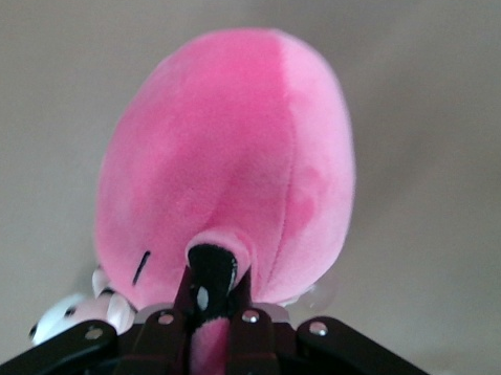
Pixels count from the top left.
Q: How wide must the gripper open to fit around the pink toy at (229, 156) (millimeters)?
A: 115 millimeters
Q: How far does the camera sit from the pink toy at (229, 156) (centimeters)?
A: 16.1 centimeters
